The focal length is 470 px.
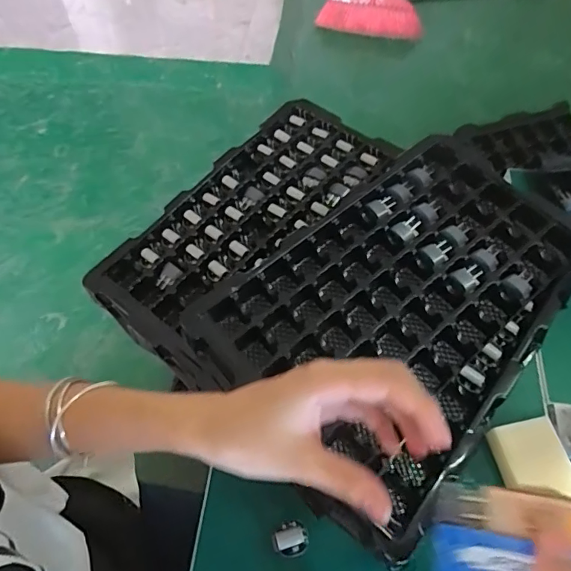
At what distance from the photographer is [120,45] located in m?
2.122

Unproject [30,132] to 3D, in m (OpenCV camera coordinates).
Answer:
(-0.977, -0.586, 1.784)

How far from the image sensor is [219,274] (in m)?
0.496

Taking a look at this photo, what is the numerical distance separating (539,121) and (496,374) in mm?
499

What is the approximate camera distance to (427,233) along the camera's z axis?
46.7cm

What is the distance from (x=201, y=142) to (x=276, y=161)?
1330mm

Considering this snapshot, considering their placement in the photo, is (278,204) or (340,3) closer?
(278,204)

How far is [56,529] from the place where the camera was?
12.97 inches

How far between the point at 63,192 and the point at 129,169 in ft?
0.772

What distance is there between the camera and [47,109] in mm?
1849

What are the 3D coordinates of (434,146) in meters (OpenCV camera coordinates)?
(0.166, -0.155, 0.515)

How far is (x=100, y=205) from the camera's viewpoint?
61.88 inches

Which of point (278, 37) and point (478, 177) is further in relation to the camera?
point (278, 37)

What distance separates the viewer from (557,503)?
237mm

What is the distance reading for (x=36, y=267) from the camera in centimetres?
144.9

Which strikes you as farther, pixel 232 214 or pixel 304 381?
pixel 232 214

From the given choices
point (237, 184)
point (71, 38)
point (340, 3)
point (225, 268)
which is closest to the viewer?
point (225, 268)

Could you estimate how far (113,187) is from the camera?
5.235ft

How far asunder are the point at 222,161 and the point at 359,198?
180mm

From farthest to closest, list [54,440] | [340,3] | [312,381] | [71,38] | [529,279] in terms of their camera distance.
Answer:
[71,38], [340,3], [529,279], [54,440], [312,381]

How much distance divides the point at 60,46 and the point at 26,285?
1.413 meters

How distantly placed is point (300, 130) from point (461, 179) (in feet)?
0.694

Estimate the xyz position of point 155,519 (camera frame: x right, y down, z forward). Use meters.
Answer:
(-0.132, 0.237, 0.495)
